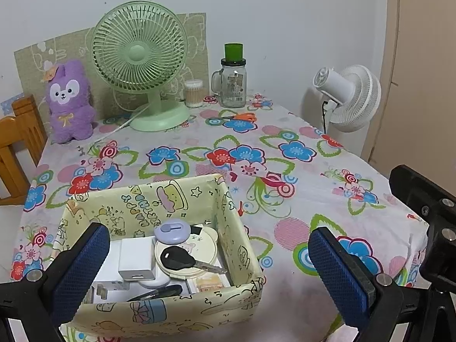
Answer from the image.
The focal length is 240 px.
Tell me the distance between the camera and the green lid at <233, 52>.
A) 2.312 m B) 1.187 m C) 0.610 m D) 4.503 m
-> C
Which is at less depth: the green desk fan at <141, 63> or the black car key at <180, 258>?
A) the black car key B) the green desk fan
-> A
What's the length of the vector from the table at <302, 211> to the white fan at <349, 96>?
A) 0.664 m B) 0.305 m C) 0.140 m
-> A
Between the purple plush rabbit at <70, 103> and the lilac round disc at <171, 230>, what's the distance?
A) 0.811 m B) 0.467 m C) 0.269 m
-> B
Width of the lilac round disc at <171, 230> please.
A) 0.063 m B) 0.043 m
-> B
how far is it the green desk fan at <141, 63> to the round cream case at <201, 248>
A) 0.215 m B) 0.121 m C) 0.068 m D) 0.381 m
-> D
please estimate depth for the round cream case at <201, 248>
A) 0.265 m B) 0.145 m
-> A
